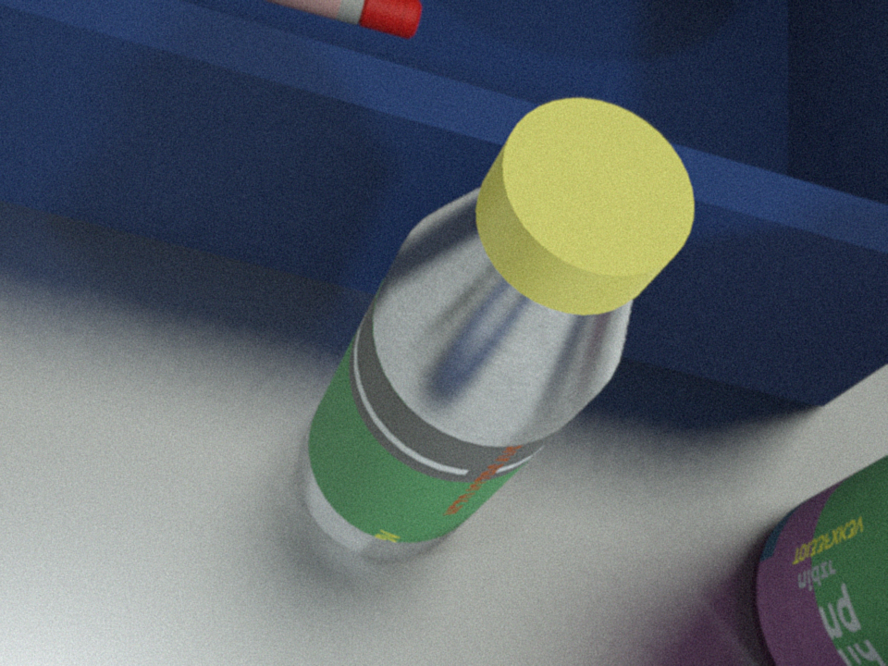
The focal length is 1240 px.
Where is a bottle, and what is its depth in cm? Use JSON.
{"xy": [493, 327], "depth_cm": 19.5}
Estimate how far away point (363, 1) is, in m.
0.293
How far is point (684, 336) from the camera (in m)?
0.315
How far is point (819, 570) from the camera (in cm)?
28.0
